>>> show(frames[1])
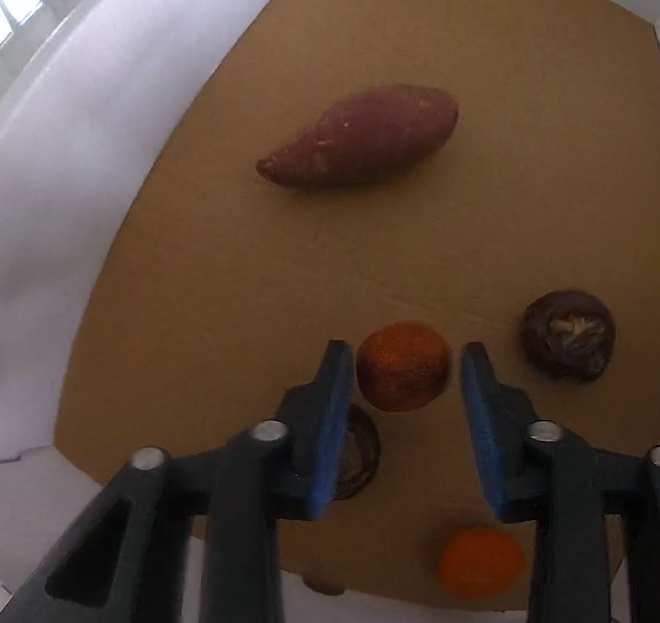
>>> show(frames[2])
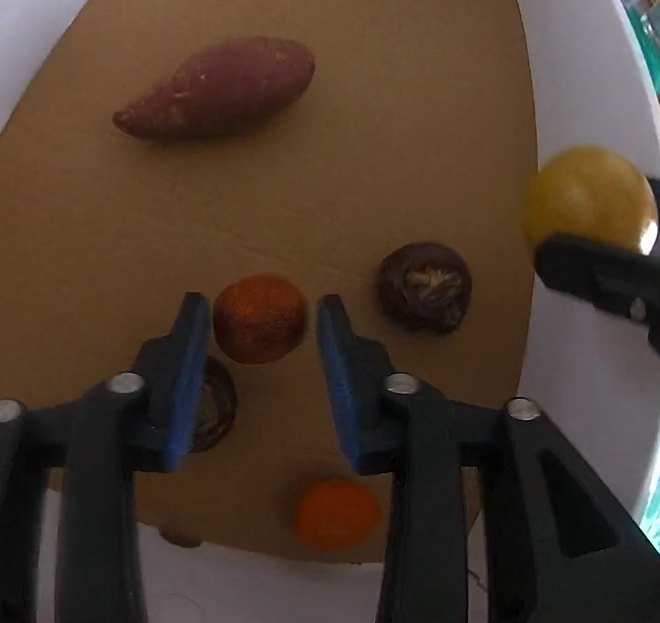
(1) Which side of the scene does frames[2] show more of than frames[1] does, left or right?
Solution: right
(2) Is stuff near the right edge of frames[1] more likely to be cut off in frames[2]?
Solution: no
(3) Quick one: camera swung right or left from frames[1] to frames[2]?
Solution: right
